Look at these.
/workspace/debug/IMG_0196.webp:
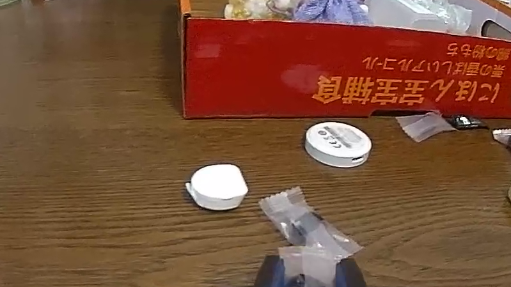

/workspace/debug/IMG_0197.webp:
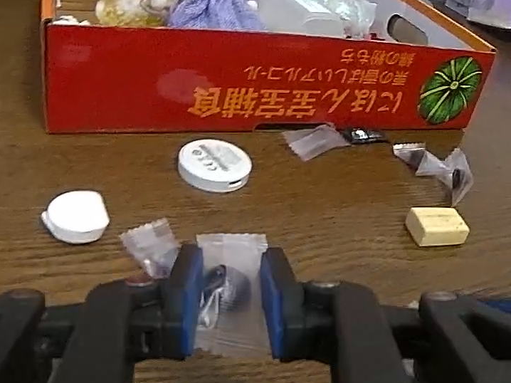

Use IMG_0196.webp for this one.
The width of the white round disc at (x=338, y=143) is 4.1 centimeters.
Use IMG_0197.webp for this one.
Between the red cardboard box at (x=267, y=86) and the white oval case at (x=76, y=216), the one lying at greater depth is the red cardboard box.
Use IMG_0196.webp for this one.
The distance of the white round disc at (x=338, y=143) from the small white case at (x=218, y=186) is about 8.9 centimeters.
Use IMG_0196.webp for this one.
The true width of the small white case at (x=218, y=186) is 3.1 centimeters.
